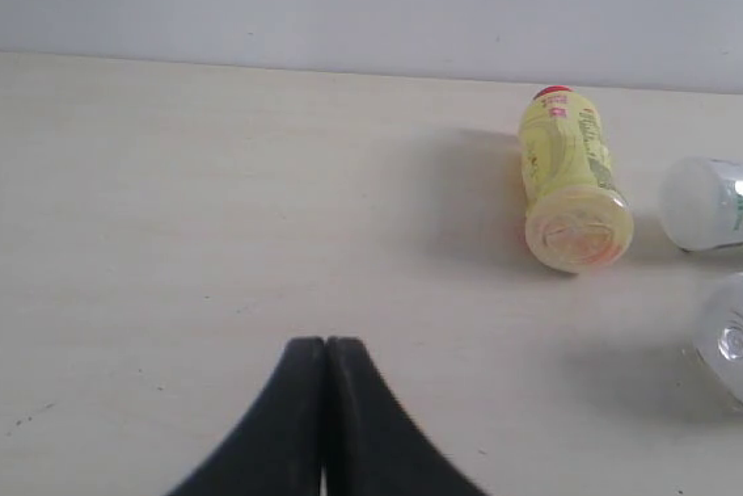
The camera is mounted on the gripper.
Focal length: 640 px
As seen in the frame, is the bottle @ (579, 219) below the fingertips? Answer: no
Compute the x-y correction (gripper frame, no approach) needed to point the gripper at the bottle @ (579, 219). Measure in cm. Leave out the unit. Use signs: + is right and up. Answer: (+14.8, -6.5)
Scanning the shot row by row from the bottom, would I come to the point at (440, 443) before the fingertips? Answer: yes
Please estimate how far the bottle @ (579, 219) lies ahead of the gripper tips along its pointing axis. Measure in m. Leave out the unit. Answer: 0.254
